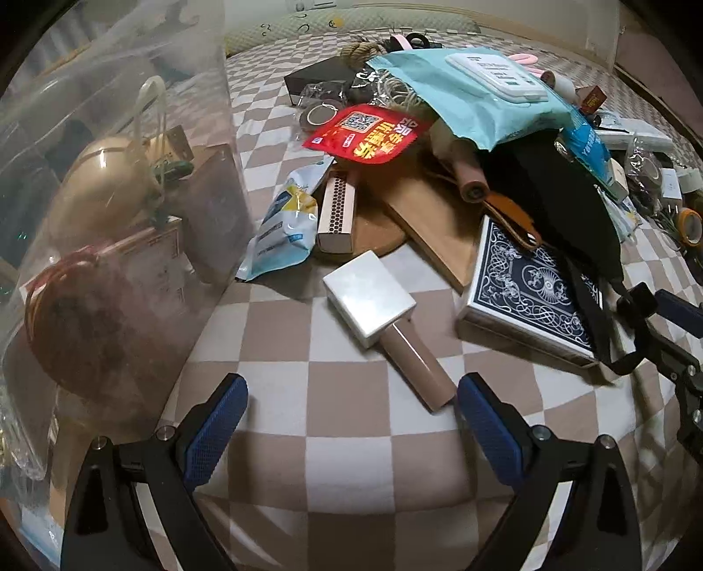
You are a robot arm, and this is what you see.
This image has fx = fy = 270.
### Guess how far the spot at (147, 188) is from the lens. Report lengths in metres.
Approx. 0.086 metres.

### How much farther into the scene does the card box at (527, 290) lie than the bin at (144, 145) (metres)?
Approx. 0.036 metres.

### depth from camera for the bed at (351, 461)
Report lengths in metres.
Approx. 0.106 metres.

### If I drew a straight line from the bin at (144, 145) to the tan handle at (419, 366), how long would it be (metres)?
Approx. 0.155 metres.

